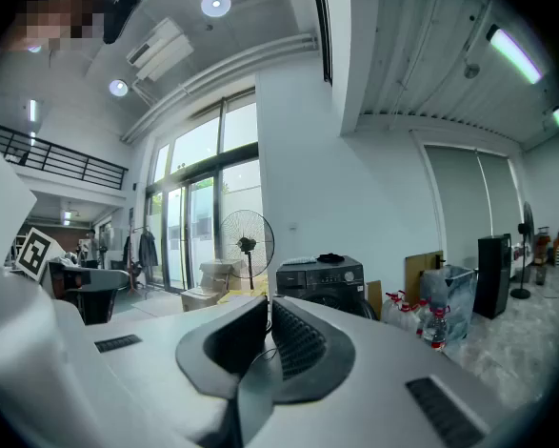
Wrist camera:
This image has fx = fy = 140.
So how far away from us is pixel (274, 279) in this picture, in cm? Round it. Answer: That's 175 cm.
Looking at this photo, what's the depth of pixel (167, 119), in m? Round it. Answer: Pixel (167, 119) sits about 2.69 m away.
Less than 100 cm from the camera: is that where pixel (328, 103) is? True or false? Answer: False.
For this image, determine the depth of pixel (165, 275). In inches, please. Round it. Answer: It's roughly 102 in from the lens.
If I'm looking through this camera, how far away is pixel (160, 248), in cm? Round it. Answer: Approximately 271 cm.
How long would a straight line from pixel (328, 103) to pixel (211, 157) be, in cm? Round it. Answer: Looks like 225 cm.
